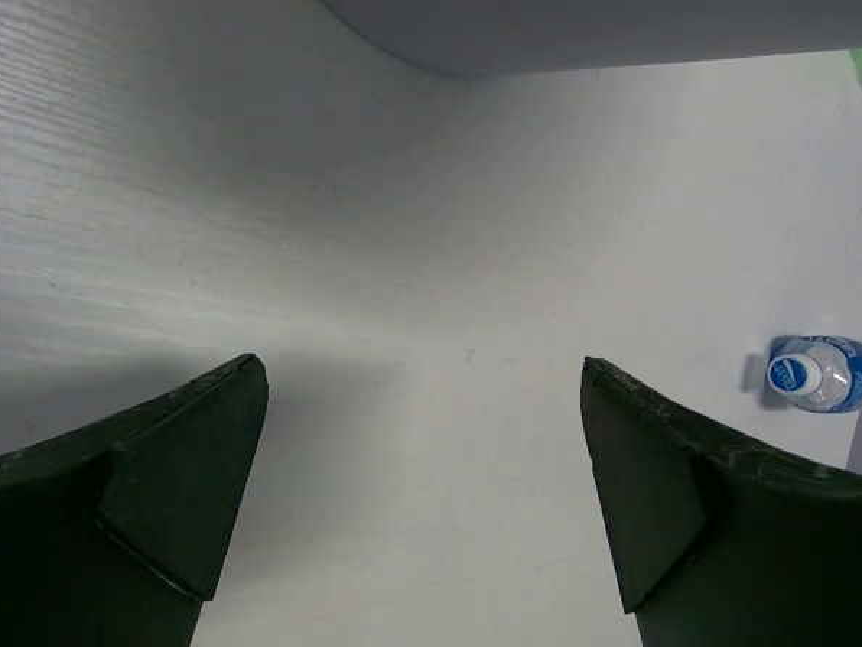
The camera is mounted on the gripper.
(1) From the fingertips, how far forward (along the gripper axis) is the blue-labelled bottle in inches? No need to be exact. Don't use digits.
Solution: Six inches
(2) Tell me the sideways distance I'd have to cover to line up with the blue-labelled bottle. (in inches) No need to be exact. Don't use digits.
Solution: Twelve inches right
